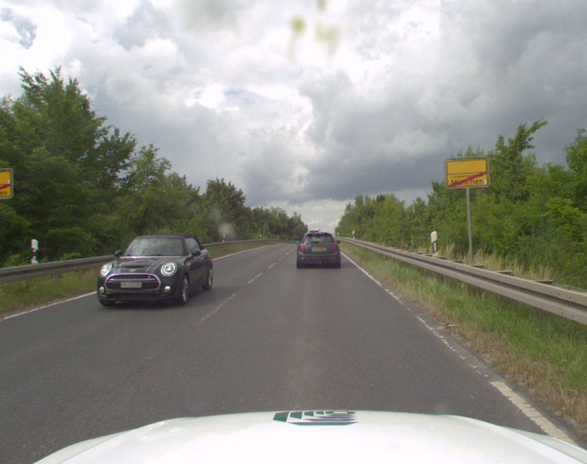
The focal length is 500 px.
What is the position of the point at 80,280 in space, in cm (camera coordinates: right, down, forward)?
(-608, 136, 1463)

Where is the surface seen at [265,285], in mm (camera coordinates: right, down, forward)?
(-694, 1375, 13051)

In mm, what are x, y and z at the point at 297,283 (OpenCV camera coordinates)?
(133, 1413, 13948)

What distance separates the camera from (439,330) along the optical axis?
717 cm

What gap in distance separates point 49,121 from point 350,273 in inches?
513

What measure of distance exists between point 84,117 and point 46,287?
14294 millimetres

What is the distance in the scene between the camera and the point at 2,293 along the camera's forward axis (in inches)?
452

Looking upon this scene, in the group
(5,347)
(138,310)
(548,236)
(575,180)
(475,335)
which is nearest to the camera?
(475,335)

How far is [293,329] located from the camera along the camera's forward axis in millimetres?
7661

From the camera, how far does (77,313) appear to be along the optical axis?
9488 millimetres

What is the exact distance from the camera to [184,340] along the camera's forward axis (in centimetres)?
686

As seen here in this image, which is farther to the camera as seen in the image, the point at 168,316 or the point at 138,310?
the point at 138,310

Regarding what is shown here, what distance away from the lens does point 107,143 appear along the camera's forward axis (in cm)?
2125

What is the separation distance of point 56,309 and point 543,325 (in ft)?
28.5

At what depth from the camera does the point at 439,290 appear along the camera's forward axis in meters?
10.1

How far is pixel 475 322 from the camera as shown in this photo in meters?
6.96

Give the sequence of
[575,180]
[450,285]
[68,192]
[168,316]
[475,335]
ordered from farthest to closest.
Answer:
[68,192] > [575,180] > [450,285] > [168,316] > [475,335]

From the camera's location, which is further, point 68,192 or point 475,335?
point 68,192

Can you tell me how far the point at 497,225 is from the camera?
602 inches

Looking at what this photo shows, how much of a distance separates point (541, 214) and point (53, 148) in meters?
17.2

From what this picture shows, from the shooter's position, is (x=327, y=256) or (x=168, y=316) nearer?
(x=168, y=316)

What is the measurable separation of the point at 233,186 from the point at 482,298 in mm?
56944

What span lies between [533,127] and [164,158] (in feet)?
81.1
